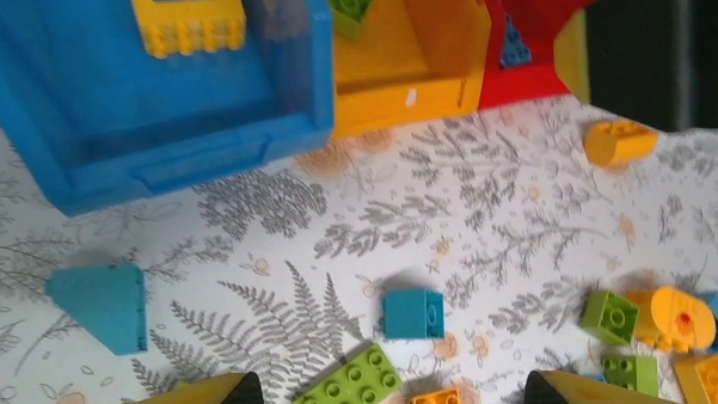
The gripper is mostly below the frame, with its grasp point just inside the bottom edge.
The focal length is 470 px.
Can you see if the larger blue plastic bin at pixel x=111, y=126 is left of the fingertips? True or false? True.
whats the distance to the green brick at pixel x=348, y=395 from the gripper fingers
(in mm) Measured at the fingertips, my distance to the green brick at pixel x=348, y=395 is 206 mm.
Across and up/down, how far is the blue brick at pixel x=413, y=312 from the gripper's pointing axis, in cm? Aligning the claw with the blue brick at pixel x=413, y=312 in gripper coordinates takes 1.6 cm right and 10.7 cm down.
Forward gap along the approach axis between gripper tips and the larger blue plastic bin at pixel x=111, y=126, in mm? Ignoring sideways offset, the larger blue plastic bin at pixel x=111, y=126 is ahead of the fingertips along the gripper's pointing direction by 216 mm.
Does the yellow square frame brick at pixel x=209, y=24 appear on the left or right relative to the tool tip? With respect to the fingers, the yellow square frame brick at pixel x=209, y=24 is located on the left.
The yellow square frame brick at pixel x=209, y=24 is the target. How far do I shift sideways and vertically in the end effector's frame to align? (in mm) Aligning the claw with the yellow square frame brick at pixel x=209, y=24 in the end effector's frame takes 115 mm left and 57 mm up.
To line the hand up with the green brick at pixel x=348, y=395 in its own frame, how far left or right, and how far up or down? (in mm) In the gripper's own frame, pointing the fingers straight at the green brick at pixel x=348, y=395 calls for a shift of 25 mm left and 148 mm down.
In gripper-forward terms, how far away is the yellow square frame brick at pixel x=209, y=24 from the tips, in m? Measured along the approach axis, the fingertips are short of the yellow square frame brick at pixel x=209, y=24 by 0.252 m.
